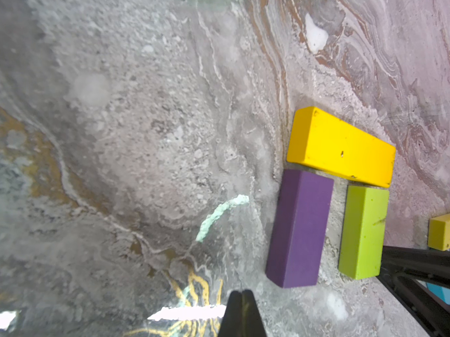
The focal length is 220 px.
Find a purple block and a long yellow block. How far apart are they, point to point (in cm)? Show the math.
Purple block: at (297, 238), depth ≈ 12.1 cm
Long yellow block: at (330, 146), depth ≈ 12.8 cm
Gap in the image plane ≈ 5.2 cm
Depth gap = 12.8 − 12.1 = 0.7 cm
Total distance = √(gap in the image plane² + depth gap²) = √(5.2² + 0.7²) = 5.2 cm
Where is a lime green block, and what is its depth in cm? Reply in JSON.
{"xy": [367, 201], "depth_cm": 15.1}
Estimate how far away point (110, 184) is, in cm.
8.8
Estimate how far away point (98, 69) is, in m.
0.083
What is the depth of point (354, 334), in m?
0.181
